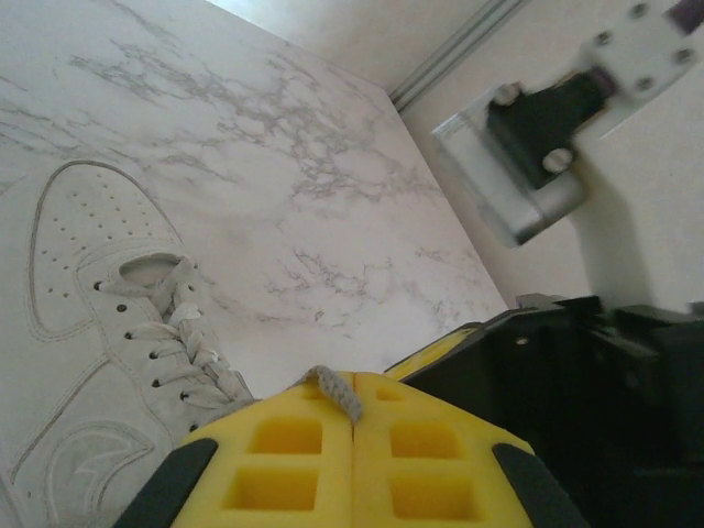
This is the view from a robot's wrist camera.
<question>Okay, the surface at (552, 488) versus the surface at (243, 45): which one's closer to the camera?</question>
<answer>I'd say the surface at (552, 488).</answer>
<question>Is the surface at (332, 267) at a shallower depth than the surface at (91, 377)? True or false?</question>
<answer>false</answer>
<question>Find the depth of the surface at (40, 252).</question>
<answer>It's roughly 0.181 m from the lens.</answer>
